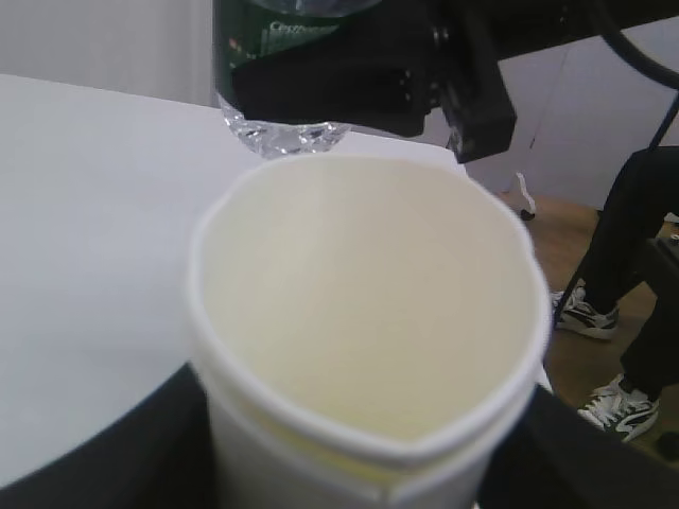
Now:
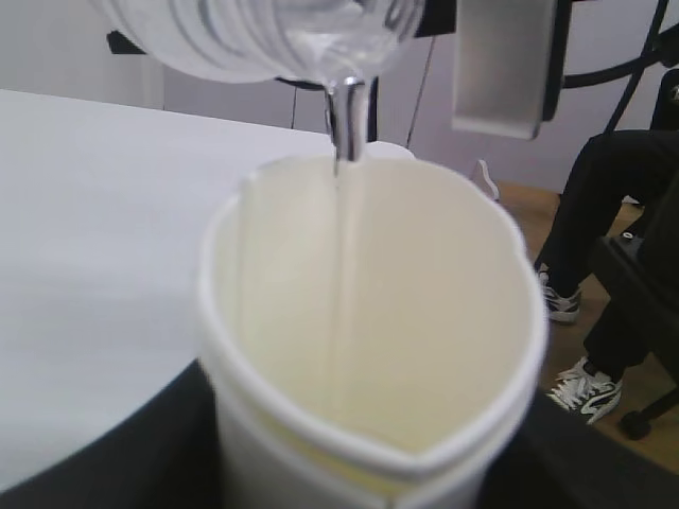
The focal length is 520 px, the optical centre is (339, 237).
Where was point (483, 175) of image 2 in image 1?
[520, 189]
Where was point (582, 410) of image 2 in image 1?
[617, 428]
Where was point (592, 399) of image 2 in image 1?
[628, 417]
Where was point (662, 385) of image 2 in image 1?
out of view
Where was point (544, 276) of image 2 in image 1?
[582, 291]
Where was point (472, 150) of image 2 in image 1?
[510, 162]
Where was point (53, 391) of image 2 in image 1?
[136, 352]
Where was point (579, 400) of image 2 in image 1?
[614, 417]
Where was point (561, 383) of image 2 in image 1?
[596, 399]
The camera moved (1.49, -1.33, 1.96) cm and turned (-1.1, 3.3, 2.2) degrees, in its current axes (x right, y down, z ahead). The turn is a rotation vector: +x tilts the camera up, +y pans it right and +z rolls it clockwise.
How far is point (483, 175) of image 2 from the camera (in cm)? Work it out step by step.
In image 1: (520, 189)
Lens distortion: small
Without the rotation = (520, 189) rotated by (1.1, -3.3, -2.2) degrees = (485, 174)
Shift in x = 485 - 483 = 2 px, too small to triangulate
Depth: about 203.7 cm
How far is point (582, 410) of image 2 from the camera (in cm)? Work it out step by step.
In image 1: (617, 428)
Lens distortion: small
Without the rotation = (617, 428) rotated by (1.1, -3.3, -2.2) degrees = (585, 402)
Shift in y = 402 - 410 = -8 px, too small to triangulate
Depth: about 109.5 cm
